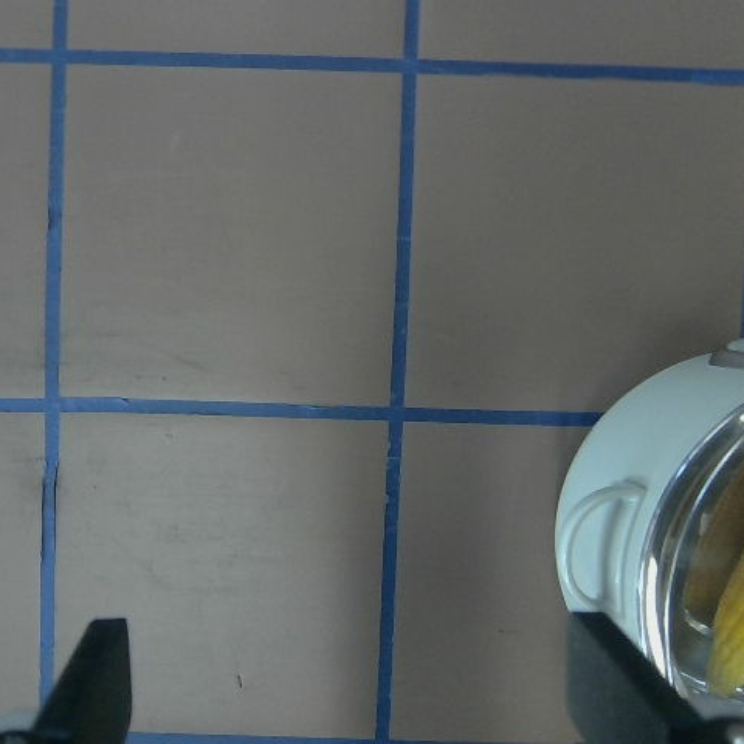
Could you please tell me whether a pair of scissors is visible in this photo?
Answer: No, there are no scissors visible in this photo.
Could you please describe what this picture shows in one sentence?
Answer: A greyish surface marked with a grid of blue lines is seen from above, with a pale, round, pot-like container holding a yellow item and a brown item at the right edge, and dark gripper fingers at the bottom.
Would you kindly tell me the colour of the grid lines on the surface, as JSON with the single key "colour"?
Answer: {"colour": "blue"}
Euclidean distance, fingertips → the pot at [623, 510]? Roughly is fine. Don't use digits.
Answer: twenty-nine centimetres
